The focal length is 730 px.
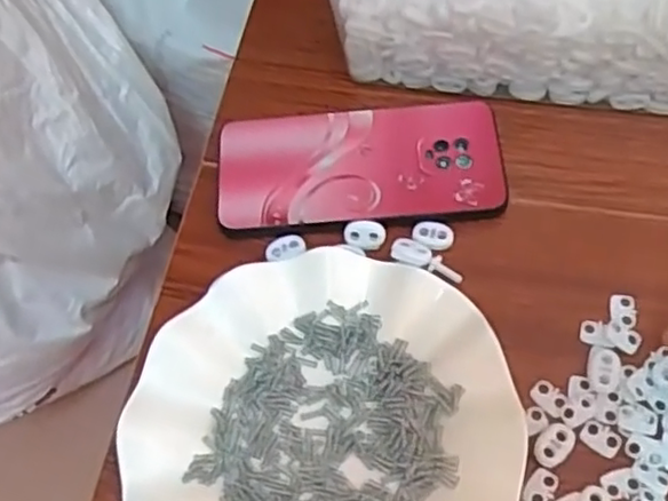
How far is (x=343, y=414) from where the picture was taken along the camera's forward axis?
366mm

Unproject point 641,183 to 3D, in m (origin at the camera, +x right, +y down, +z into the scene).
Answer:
(0.178, -0.039, 0.420)

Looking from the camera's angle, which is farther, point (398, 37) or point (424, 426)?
point (398, 37)

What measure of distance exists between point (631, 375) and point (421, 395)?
0.107m

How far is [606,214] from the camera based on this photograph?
411 millimetres

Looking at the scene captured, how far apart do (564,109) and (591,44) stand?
57 mm

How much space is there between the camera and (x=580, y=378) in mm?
368

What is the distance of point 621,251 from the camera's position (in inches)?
15.76

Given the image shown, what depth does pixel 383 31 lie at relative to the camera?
42.5cm

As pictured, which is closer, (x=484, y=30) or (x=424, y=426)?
(x=424, y=426)

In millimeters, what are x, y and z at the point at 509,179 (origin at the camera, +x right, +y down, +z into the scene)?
(102, -42, 425)

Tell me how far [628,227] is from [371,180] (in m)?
0.147

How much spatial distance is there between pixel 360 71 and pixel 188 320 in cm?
18.8

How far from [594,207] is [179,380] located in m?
0.246

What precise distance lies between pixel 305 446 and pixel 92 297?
415 mm

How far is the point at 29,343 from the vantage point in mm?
710

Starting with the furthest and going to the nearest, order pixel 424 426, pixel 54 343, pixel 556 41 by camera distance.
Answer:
pixel 54 343
pixel 556 41
pixel 424 426

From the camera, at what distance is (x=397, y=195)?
417 millimetres

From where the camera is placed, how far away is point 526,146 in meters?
0.437

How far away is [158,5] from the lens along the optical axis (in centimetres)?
76.1

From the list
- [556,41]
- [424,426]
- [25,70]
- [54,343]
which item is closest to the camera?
[424,426]

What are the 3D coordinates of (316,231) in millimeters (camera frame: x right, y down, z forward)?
(-10, -11, 414)

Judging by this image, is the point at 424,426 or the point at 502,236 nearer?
the point at 424,426
